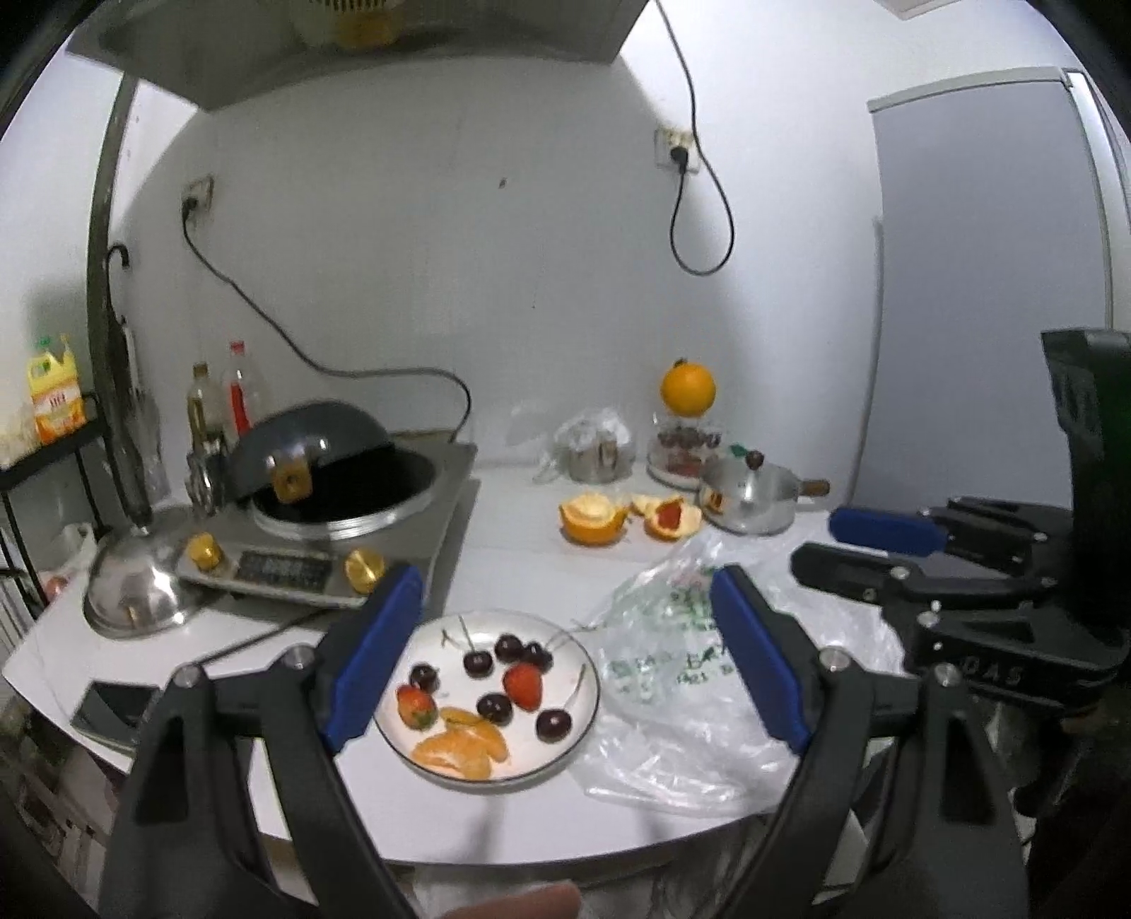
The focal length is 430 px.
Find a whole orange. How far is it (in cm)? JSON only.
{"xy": [689, 384], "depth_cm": 67.6}
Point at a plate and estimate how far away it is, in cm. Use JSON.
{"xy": [555, 684], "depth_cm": 33.4}
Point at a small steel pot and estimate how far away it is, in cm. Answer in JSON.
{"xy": [748, 495], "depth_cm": 56.6}
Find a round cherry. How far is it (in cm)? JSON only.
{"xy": [422, 674], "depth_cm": 30.9}
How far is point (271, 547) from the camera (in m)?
0.387
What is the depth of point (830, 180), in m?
0.708
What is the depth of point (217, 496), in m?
0.582
